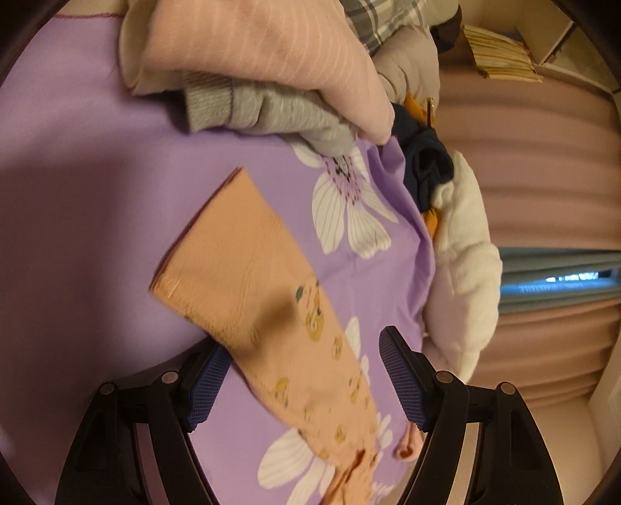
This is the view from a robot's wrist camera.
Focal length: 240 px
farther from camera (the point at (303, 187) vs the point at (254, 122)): The point at (303, 187).
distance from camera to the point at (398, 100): 43.9cm.
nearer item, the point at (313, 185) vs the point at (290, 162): The point at (290, 162).
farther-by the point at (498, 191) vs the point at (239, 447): 82.7cm.
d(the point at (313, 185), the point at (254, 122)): 9.8cm.
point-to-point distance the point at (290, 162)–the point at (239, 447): 18.8cm.
